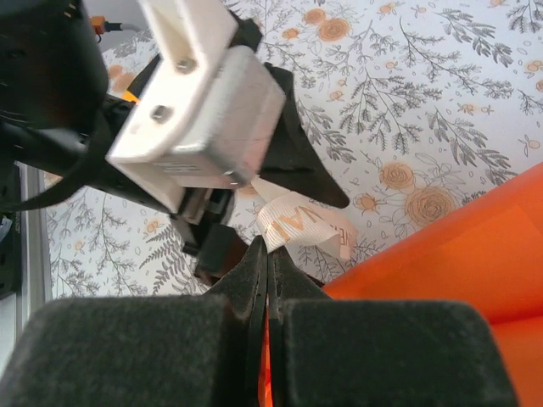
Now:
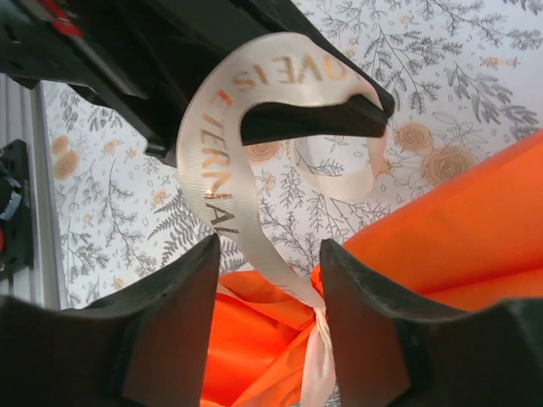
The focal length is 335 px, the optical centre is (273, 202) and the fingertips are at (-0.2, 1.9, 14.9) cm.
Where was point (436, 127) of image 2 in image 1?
[418, 167]
